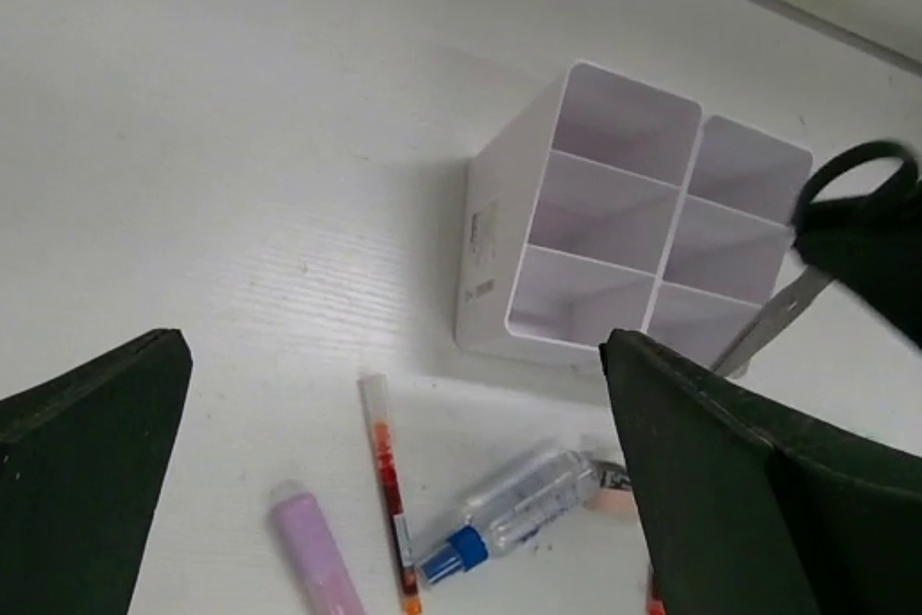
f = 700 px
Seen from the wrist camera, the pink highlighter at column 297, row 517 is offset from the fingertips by 63 mm to the left.
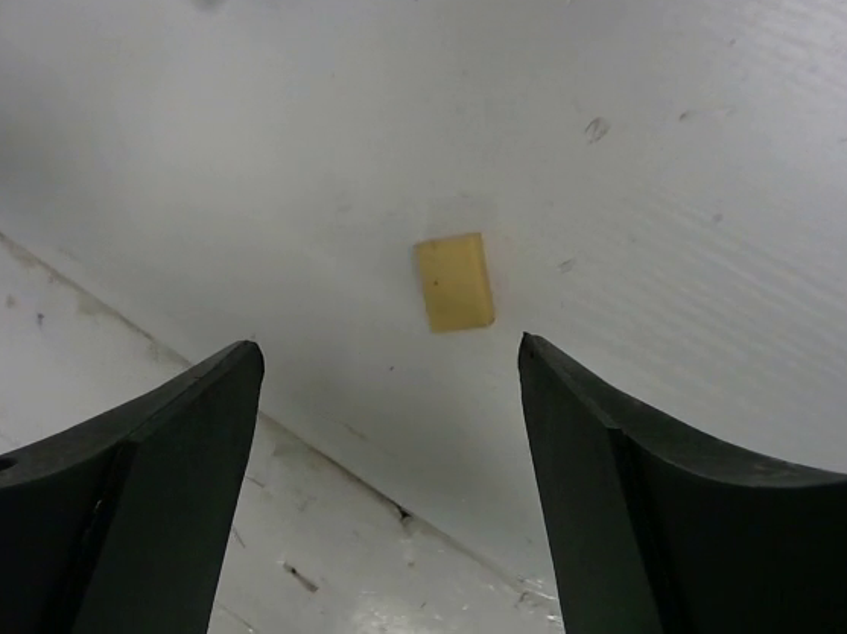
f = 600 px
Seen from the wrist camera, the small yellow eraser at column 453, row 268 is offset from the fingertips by 20 mm to the right.
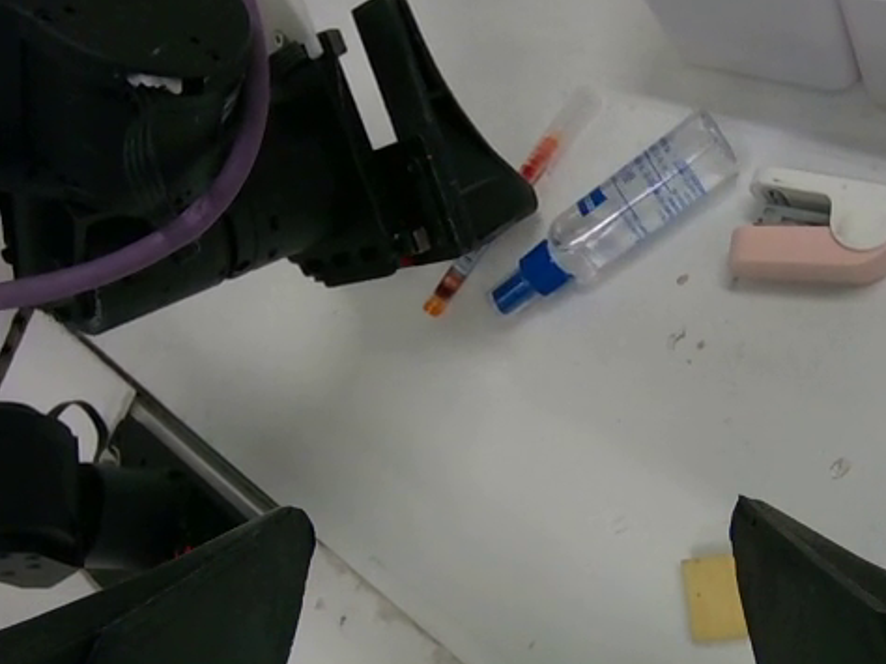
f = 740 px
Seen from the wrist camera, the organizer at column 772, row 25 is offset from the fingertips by 94 mm to the right.
